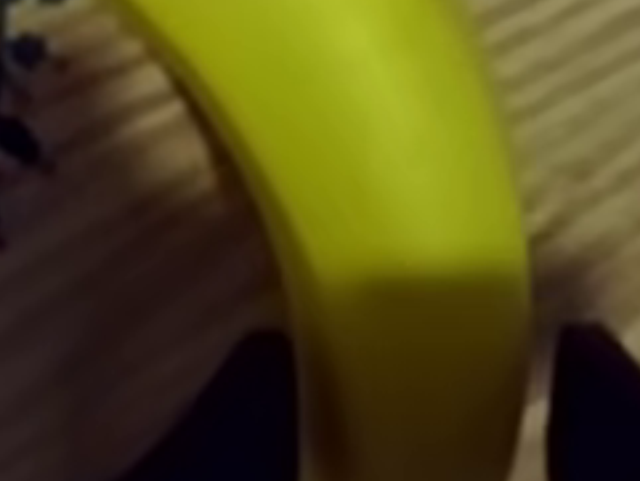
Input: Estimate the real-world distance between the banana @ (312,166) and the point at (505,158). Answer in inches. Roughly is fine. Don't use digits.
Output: one inch
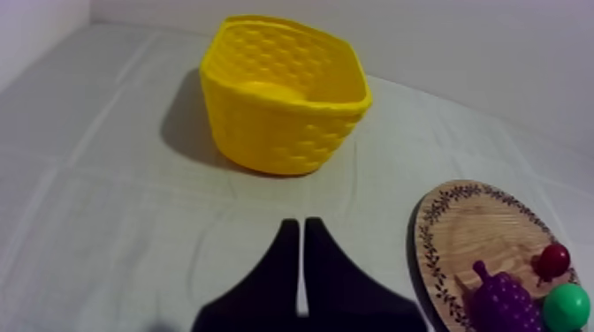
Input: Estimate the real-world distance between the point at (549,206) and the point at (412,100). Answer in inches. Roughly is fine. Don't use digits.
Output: fourteen inches
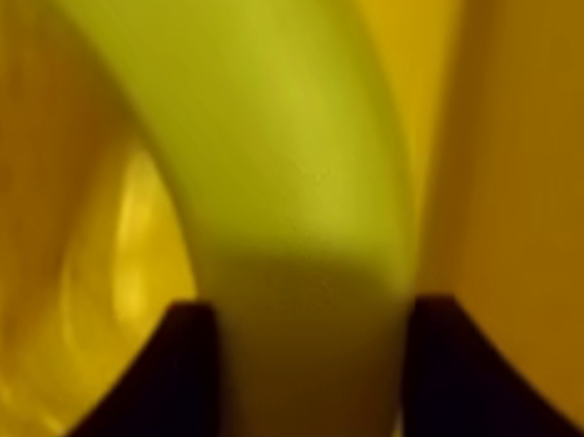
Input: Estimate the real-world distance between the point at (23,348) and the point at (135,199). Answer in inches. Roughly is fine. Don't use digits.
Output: two inches
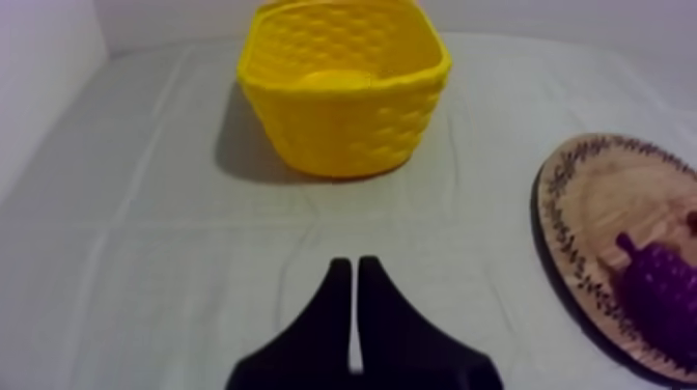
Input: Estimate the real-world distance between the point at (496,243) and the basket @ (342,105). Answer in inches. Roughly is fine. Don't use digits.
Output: seven inches
